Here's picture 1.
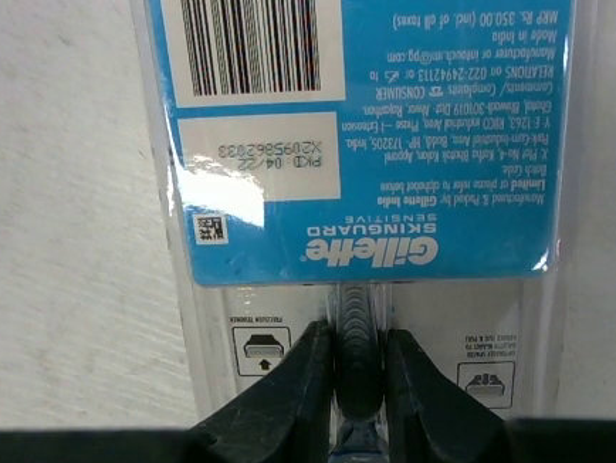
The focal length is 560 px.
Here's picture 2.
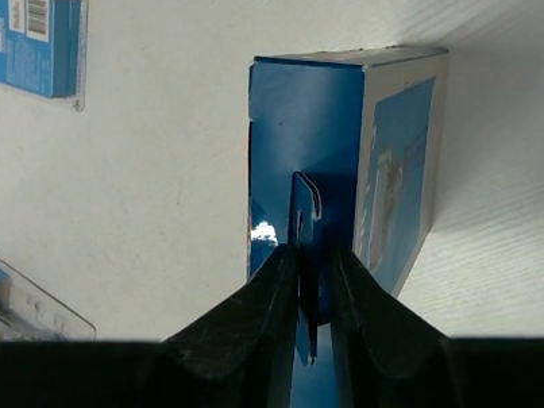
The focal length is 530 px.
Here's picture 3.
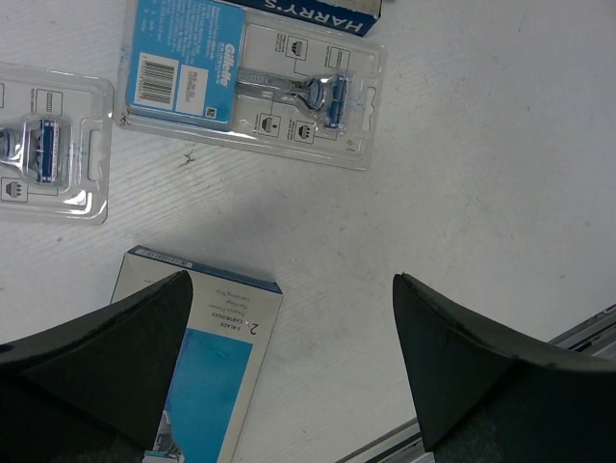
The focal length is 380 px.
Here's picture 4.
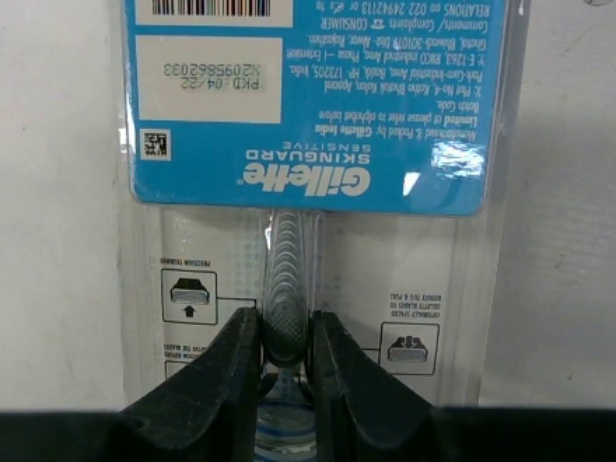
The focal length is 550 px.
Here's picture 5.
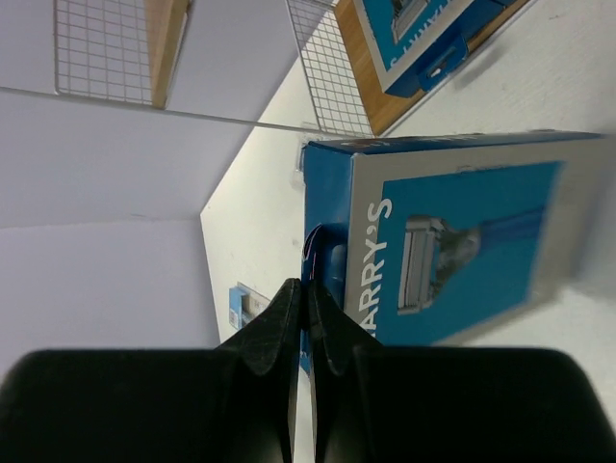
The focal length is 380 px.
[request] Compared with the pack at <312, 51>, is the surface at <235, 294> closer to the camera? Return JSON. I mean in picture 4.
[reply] {"estimate": false}
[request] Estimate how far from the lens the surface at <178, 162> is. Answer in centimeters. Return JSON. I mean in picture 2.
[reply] {"estimate_cm": 41.3}
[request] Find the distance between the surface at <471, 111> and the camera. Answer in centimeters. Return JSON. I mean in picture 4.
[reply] {"estimate_cm": 11.7}
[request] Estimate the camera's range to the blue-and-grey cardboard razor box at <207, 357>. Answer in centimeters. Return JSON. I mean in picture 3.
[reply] {"estimate_cm": 26.4}
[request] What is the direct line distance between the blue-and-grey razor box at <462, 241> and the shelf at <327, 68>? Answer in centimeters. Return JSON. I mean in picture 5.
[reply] {"estimate_cm": 40.6}
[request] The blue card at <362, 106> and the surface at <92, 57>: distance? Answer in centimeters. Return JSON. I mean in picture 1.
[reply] {"estimate_cm": 8.4}
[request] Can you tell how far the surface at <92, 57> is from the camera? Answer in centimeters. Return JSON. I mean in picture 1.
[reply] {"estimate_cm": 15.8}
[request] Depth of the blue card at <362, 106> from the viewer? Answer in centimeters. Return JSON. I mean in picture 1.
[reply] {"estimate_cm": 11.3}
